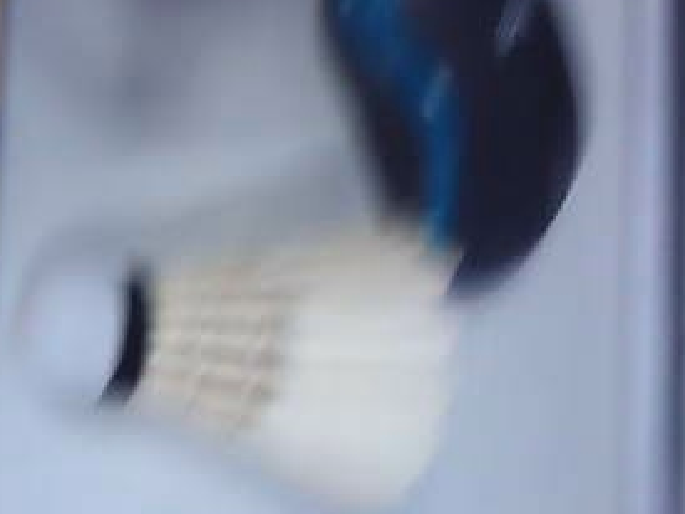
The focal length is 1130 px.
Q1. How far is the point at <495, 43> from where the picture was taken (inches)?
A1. 10.9 inches

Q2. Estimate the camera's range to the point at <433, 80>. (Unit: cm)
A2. 28.7 centimeters

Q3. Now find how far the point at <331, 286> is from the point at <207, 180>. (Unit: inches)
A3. 1.7 inches

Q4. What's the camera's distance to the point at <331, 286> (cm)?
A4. 27.8 centimeters

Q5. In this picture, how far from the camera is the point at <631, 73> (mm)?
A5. 340 millimeters

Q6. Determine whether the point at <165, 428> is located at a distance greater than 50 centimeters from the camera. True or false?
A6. False

